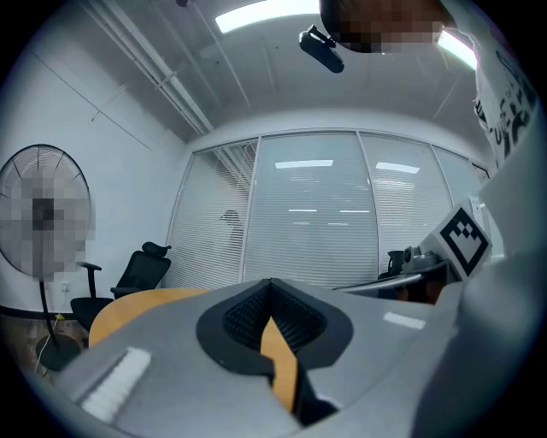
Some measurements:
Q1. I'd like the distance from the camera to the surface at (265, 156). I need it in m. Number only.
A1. 1.31

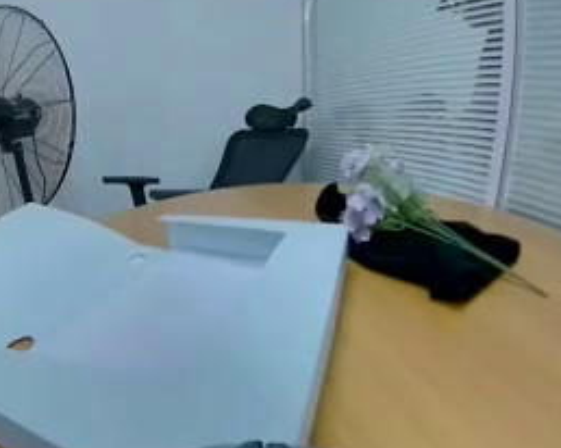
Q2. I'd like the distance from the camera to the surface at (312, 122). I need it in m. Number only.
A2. 1.66

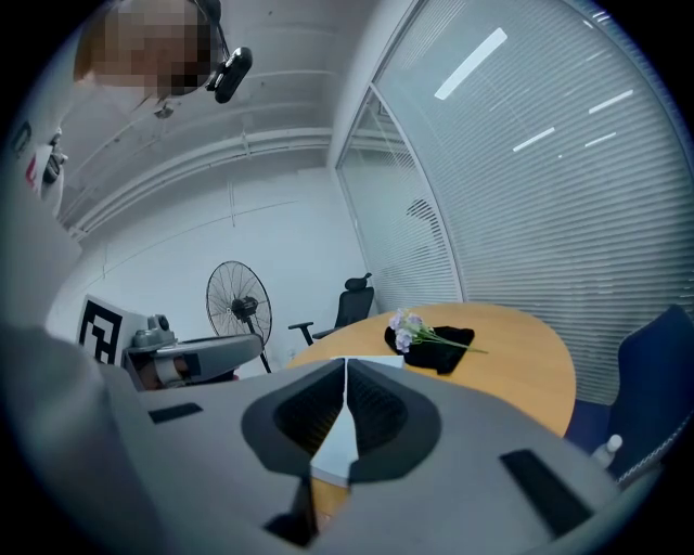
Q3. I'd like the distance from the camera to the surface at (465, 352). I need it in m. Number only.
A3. 0.39

